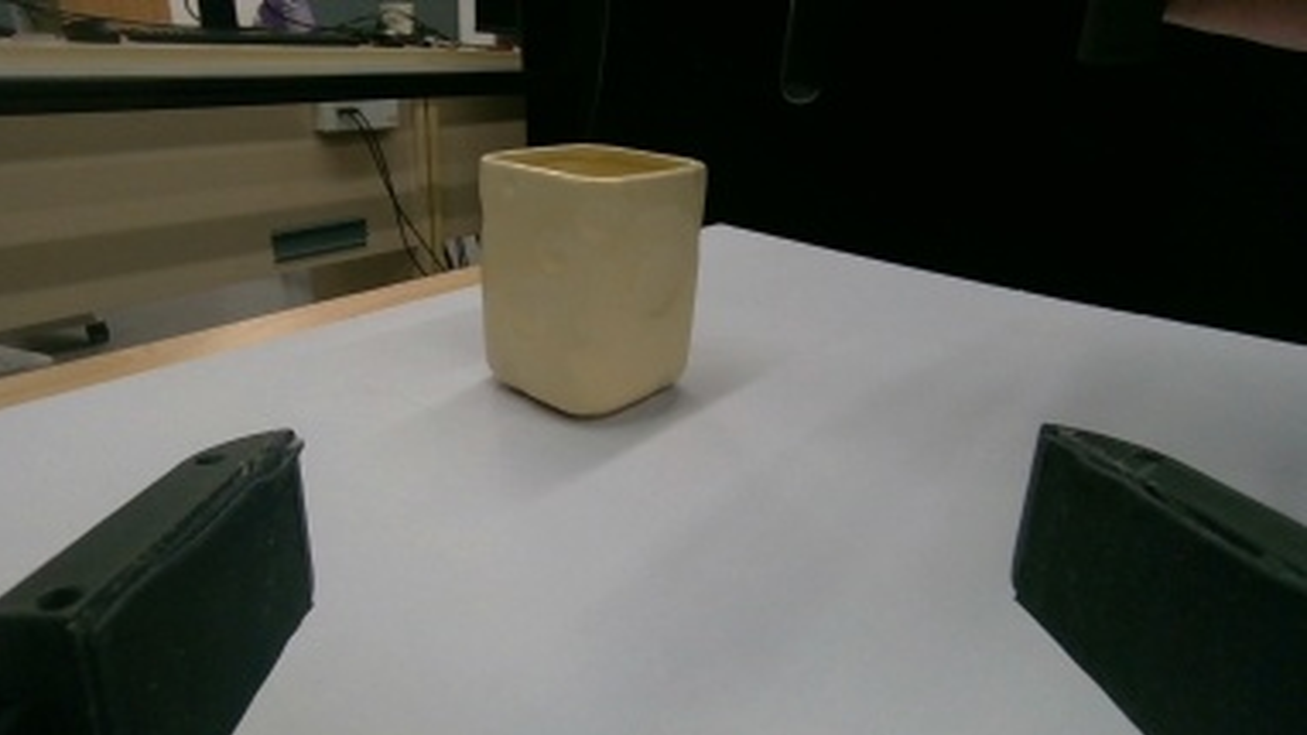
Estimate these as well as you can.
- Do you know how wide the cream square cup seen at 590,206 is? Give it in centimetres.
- approx. 9.8 centimetres
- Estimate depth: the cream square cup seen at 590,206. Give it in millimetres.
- approx. 293 millimetres
